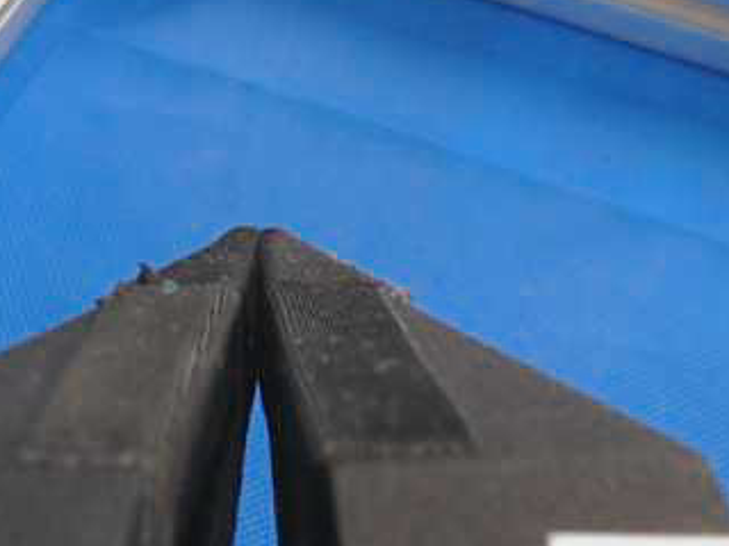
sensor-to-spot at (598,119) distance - 13 inches
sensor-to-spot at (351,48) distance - 13 inches
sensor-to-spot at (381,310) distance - 4 inches
